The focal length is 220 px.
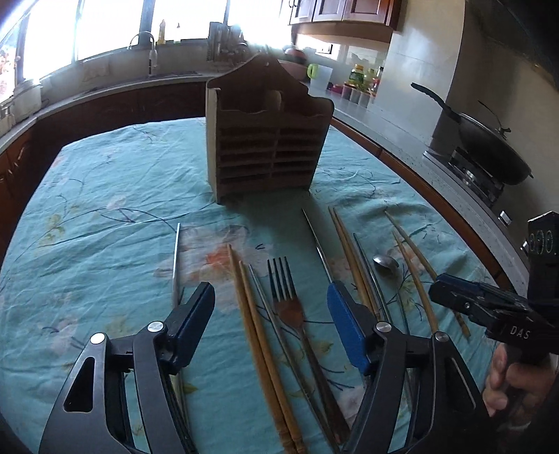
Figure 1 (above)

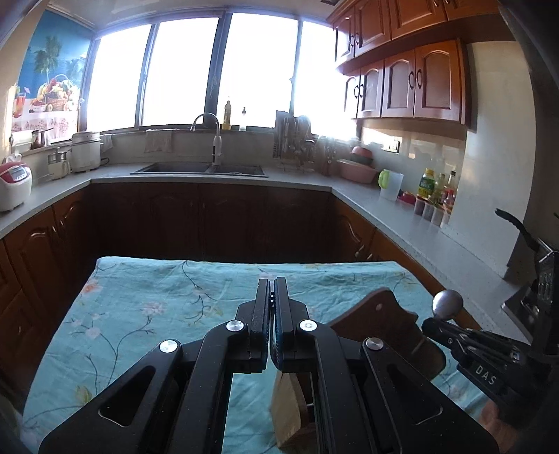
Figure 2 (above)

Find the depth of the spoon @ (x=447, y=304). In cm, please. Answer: 14.3
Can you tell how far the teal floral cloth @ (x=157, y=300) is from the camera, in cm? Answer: 32.9
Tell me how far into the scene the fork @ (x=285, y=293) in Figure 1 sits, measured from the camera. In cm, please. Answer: 18.6
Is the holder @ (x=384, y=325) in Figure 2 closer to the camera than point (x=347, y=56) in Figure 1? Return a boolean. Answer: True
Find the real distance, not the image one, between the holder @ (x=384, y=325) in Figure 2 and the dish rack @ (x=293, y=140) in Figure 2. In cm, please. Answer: 137.9
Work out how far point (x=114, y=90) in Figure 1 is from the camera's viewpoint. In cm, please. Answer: 72.8
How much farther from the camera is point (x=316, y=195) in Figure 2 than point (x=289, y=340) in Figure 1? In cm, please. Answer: 97.7
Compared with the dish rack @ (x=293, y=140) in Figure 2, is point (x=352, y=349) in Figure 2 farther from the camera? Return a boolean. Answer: False
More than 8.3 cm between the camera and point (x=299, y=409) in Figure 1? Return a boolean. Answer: True
